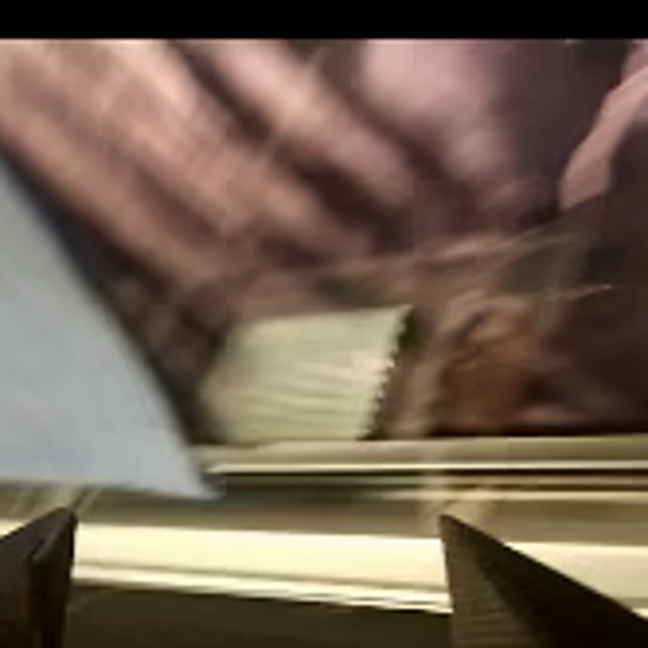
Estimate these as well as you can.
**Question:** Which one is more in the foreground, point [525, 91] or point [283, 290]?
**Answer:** point [525, 91]

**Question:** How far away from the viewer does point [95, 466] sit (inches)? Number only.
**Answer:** 12.8

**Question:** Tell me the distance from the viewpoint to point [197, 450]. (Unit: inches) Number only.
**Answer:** 11.9

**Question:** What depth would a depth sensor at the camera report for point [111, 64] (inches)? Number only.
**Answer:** 8.2

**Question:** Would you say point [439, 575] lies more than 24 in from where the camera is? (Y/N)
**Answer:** N

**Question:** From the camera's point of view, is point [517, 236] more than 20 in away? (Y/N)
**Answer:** N

